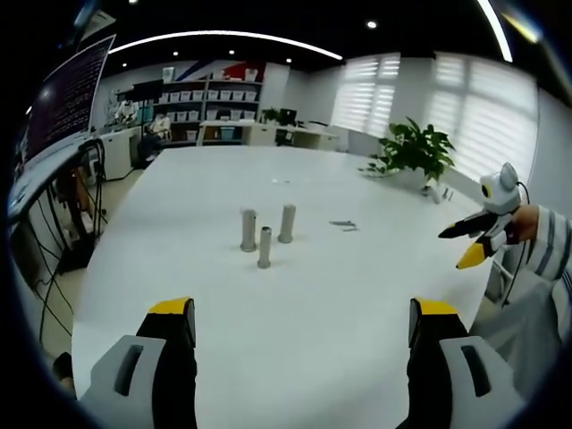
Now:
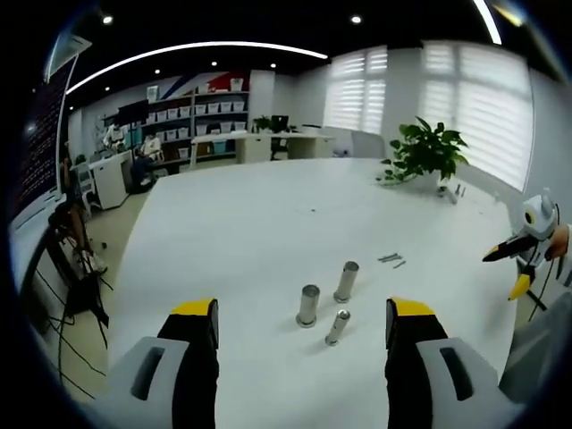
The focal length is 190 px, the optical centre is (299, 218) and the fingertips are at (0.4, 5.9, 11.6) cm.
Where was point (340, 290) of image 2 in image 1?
[283, 232]
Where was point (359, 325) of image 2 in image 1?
[289, 261]
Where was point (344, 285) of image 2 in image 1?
[285, 225]
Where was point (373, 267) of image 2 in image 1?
[323, 227]
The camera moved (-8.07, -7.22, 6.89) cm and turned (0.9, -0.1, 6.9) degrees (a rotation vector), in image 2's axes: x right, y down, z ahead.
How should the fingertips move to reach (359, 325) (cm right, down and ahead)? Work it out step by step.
Match in image 1: (289, 261)
Lens distortion: too large to triangulate
Depth by eye ≈ 21.7 cm
Right of the camera ≈ 8.2 cm
Down from the camera ≈ 14.5 cm
Offset = (right, down, depth) - fingertips = (8.2, 14.5, 21.7) - (0.4, 5.9, 11.6) = (7.8, 8.6, 10.1) cm
Between the fingers? no
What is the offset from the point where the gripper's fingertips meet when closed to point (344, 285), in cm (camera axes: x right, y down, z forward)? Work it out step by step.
Match in image 1: (285, 225)
Lens distortion: small
Corrected for the turn = (285, 225) rotated by (-0.9, 0.1, -6.9) degrees = (286, 230)
Disparity in x = 286 - 344 = -58 px
Pixels from centre = 286 - 299 = -13 px
Depth = (focal length × move right - pixels from centre × move ahead) / disparity = (190 × (-8.07) - (-13) × 6.89) / (-58) = (-1533.3 - (-89.57)) / (-58) = -1443.73 / (-58) = 24.9 cm
Right of the camera ≈ 6.4 cm
Down from the camera ≈ 9.4 cm
Offset = (right, down, depth) - fingertips = (6.4, 9.4, 24.9) - (0.4, 5.9, 11.6) = (6.0, 3.5, 13.3) cm
Between the fingers? no
